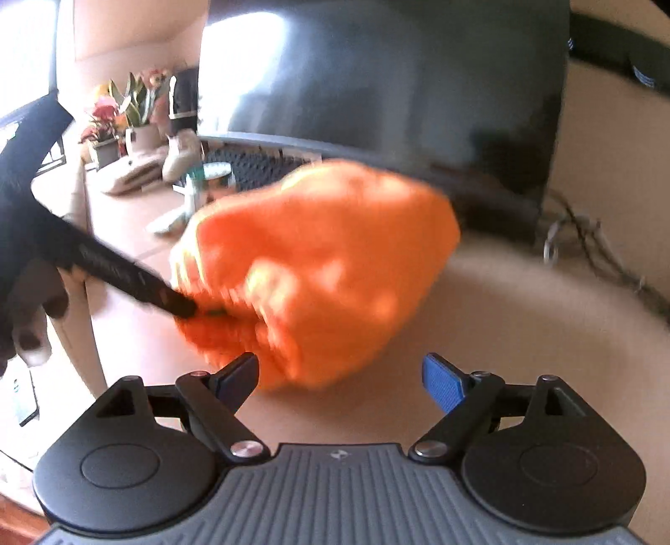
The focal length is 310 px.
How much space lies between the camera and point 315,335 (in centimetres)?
13.4

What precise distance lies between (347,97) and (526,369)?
35.0cm

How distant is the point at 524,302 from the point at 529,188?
12.1cm

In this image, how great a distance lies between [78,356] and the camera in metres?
0.211

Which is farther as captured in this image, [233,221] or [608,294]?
[608,294]

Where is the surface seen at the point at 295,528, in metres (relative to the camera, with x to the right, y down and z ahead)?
(-0.007, 0.037, 0.037)

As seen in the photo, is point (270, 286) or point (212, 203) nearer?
point (270, 286)

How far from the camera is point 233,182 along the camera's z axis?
0.391 meters

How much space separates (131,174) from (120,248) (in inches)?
12.84

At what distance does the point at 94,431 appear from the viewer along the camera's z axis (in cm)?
5.0

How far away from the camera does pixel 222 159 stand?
1.674 ft

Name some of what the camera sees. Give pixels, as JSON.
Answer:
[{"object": "garment", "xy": [327, 268]}]

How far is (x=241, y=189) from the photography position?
0.426 meters

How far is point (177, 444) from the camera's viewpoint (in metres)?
0.054

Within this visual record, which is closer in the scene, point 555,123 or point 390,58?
point 555,123

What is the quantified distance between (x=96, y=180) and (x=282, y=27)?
0.605 metres

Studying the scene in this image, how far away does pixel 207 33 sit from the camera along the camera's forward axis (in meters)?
0.471

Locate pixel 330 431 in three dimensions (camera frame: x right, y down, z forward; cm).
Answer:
(-0.5, 9.3, 18.4)
